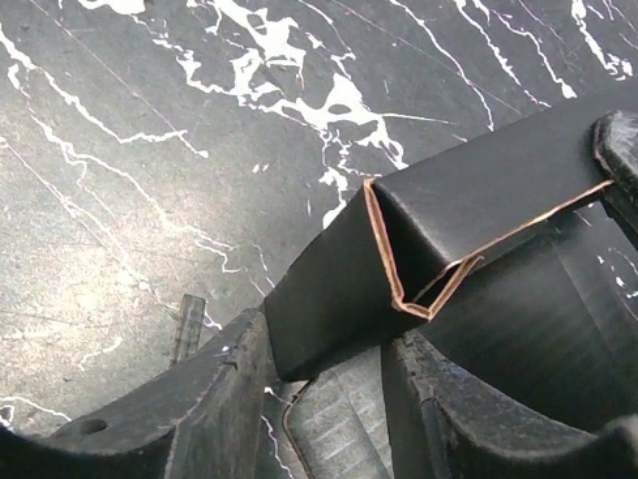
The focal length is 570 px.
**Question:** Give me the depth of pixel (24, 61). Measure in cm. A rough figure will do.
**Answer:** Looks like 17 cm.

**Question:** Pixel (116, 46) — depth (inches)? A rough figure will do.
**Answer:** Around 7 in.

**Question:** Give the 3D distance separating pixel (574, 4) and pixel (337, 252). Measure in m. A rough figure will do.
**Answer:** approx 0.24 m

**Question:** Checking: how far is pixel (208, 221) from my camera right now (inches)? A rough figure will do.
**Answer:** I'd say 7 in.

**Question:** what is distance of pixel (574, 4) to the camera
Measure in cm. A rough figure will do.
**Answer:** The depth is 29 cm.

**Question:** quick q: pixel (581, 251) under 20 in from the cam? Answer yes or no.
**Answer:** yes

